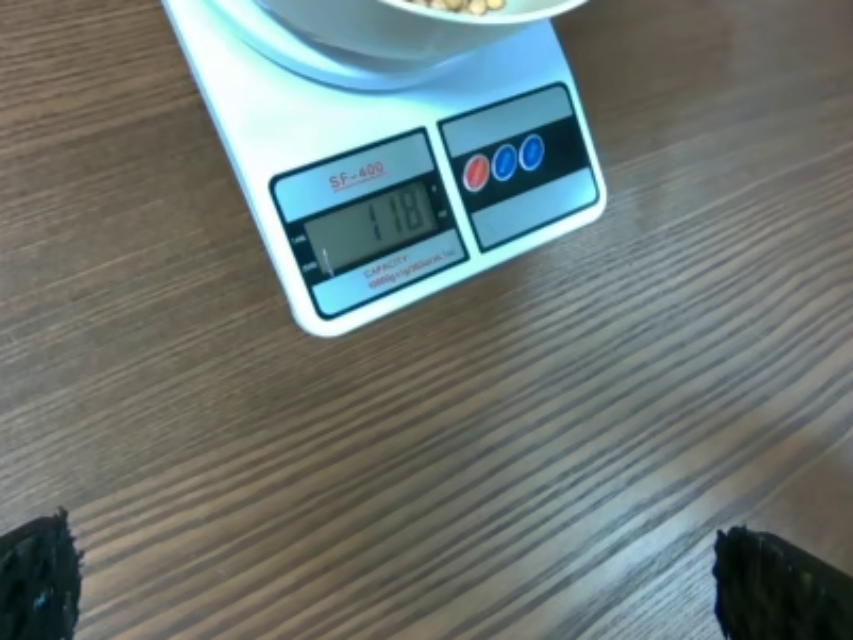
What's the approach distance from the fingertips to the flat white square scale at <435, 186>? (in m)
The gripper's remaining advance to be level with the flat white square scale at <435, 186> is 0.195 m.
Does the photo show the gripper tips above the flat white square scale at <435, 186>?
No.
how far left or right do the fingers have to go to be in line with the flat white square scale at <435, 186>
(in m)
Laterally, the flat white square scale at <435, 186> lies away from the gripper tips by 0.008 m to the right.
